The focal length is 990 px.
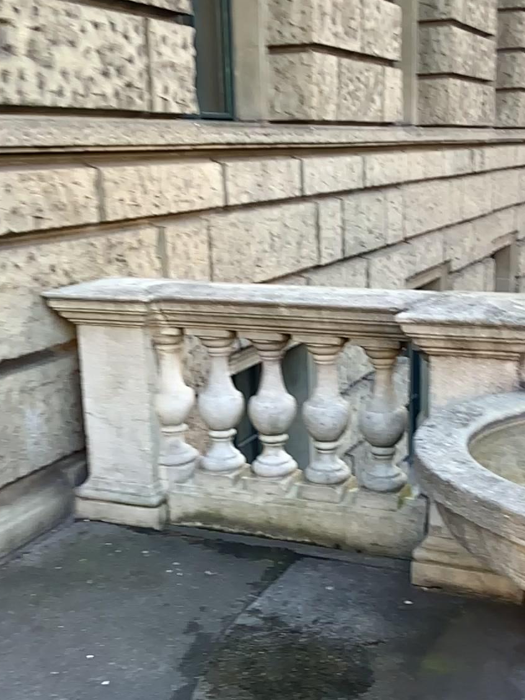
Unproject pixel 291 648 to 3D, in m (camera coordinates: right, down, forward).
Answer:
(0.10, 1.00, 3.29)

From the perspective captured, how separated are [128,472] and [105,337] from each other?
62cm

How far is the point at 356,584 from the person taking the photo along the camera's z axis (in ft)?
12.3

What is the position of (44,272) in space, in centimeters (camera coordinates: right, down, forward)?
(-95, -34, 436)

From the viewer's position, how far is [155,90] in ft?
16.5

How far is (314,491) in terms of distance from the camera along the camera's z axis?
4.13 m

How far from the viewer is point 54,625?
11.5ft

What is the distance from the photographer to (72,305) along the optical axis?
4259mm

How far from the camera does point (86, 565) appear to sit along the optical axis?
4030 mm

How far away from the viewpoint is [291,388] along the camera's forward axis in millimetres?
4132

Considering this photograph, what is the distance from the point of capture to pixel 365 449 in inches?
158

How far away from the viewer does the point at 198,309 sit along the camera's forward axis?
13.6 ft

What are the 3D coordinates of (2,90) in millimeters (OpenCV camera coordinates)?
(-1040, -1039, 4045)
